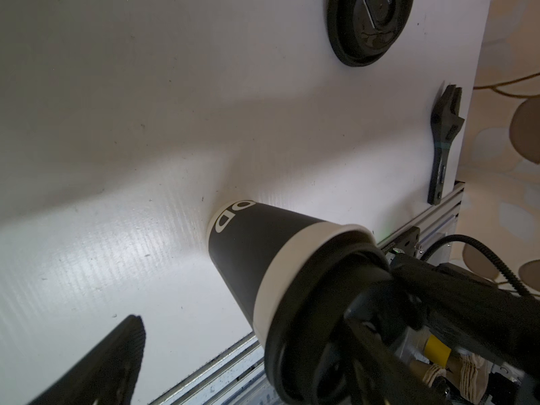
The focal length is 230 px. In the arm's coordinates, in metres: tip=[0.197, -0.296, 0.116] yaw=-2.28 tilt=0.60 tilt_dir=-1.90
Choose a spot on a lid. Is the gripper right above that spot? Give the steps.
Lid: pixel (287, 351)
Where the gripper would land: (168, 239)
Gap right in the picture ≈ 0.019 m
Gap up in the picture ≈ -0.013 m
Picture right, in the arm's axes = (cos(yaw), sin(yaw)) = (cos(-2.28), sin(-2.28)) = (-0.651, -0.759)
Picture up, in the arm's axes = (-sin(yaw), cos(yaw)) = (0.759, -0.651)
Move = gap right × picture right + gap up × picture up = 0.019 × (-0.651, -0.759) + (-0.013) × (0.759, -0.651) = (-0.022, -0.006) m
Goal = tip + move = (0.197, -0.296) + (-0.022, -0.006) = (0.175, -0.302) m
Distance to move = √((-0.022)² + (-0.006)²) = 0.023 m
Lined up (within 0.02 m)? 0.023 ≥ 0.02, so no
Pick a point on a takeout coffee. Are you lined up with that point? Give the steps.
Takeout coffee: pixel (261, 252)
Where the gripper would land: (168, 239)
Gap right in the picture ≈ 0.032 m
Gap up in the picture ≈ 0.014 m, ignoring height (the point only appears below the landing spot because of the viewpoint)
Picture right, in the arm's axes = (cos(yaw), sin(yaw)) = (cos(-2.28), sin(-2.28)) = (-0.651, -0.759)
Picture up, in the arm's axes = (-sin(yaw), cos(yaw)) = (0.759, -0.651)
Move = gap right × picture right + gap up × picture up = 0.032 × (-0.651, -0.759) + 0.014 × (0.759, -0.651) = (-0.010, -0.033) m
Goal = tip + move = (0.197, -0.296) + (-0.010, -0.033) = (0.187, -0.329) m
Distance to move = √((-0.010)² + (-0.033)²) = 0.034 m
Lined up (within 0.02 m)? 0.034 ≥ 0.02, so no
